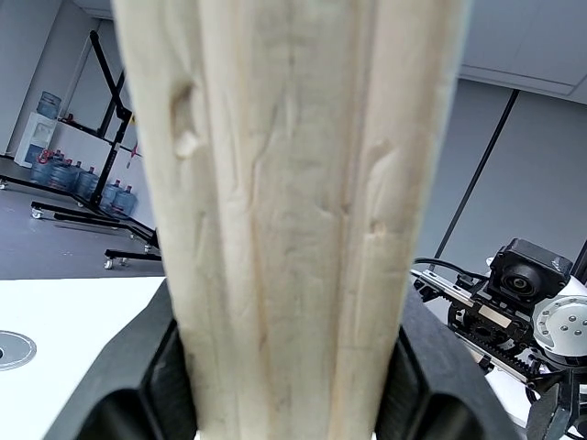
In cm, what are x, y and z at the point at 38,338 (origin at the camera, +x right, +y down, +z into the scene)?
(-26.1, 10.0, 28.1)

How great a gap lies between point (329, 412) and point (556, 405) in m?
0.18

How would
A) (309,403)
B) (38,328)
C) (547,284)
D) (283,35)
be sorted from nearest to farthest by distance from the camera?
(283,35)
(309,403)
(547,284)
(38,328)

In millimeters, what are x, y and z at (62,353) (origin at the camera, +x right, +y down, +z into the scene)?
(-231, 113, 277)

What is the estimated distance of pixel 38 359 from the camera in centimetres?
25.6

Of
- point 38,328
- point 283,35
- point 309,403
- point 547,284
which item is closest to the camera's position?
point 283,35

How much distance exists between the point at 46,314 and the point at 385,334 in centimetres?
40.6

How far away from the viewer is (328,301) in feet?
0.18

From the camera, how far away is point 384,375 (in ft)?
0.20

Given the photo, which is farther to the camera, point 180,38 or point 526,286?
point 526,286

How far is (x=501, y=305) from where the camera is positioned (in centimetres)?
20.9

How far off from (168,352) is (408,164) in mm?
58

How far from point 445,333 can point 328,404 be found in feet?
0.10

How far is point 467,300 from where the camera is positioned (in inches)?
8.44

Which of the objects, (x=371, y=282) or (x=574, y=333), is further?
(x=574, y=333)

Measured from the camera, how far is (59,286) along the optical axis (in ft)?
1.26

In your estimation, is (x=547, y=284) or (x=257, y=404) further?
(x=547, y=284)

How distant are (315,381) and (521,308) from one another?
219 mm

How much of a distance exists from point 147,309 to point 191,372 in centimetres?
1.8

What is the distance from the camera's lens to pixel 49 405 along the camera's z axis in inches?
8.64

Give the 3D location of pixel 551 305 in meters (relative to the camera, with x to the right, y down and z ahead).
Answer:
(0.194, 0.049, 0.208)

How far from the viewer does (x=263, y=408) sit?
2.48 inches

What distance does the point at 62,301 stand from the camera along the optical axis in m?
0.36
